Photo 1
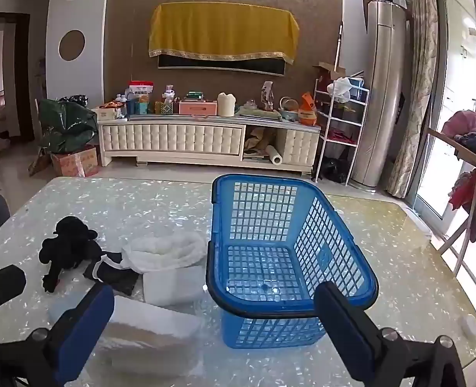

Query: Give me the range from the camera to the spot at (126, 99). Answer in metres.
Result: 1.59 m
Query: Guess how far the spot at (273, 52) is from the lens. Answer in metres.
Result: 1.66 m
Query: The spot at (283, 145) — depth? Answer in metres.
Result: 1.84 m
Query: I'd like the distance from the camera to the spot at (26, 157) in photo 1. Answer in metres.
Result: 1.91 m
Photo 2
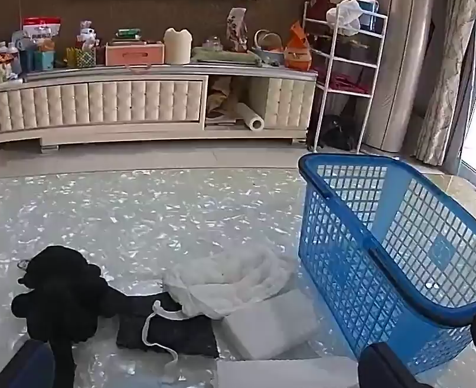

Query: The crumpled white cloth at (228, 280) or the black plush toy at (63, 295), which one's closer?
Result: The black plush toy
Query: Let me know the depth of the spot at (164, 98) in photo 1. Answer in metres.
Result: 1.57 m
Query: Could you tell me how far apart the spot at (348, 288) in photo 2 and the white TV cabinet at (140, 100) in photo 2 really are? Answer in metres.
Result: 1.49 m
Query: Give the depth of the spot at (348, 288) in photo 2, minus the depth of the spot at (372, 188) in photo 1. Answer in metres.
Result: -1.52 m
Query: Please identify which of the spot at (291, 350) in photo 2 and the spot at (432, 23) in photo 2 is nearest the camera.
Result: The spot at (291, 350) in photo 2
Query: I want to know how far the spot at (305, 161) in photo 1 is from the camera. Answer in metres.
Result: 1.86 m
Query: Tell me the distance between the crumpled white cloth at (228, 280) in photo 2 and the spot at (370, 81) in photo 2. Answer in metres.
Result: 1.88 m
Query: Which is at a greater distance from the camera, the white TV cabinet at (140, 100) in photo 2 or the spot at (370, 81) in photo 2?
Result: The spot at (370, 81) in photo 2
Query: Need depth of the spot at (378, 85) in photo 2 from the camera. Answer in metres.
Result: 1.96 m
